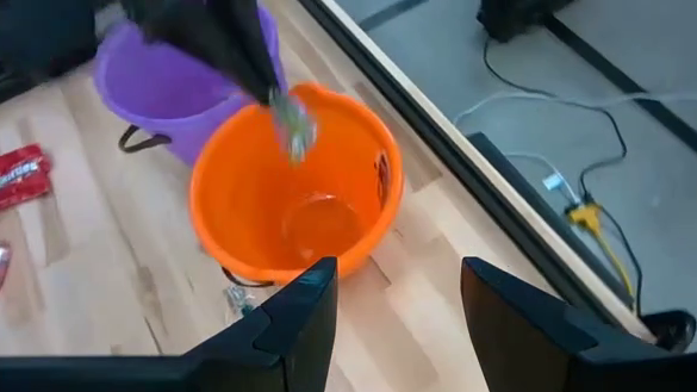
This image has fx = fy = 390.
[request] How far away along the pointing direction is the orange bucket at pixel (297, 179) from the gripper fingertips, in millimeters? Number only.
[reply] 290
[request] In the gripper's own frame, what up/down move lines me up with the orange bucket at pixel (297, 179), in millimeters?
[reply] down by 53
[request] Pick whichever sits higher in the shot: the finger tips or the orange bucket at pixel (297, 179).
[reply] The orange bucket at pixel (297, 179)
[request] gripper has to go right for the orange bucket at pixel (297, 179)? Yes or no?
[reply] No
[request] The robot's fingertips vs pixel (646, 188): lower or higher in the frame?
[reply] Lower
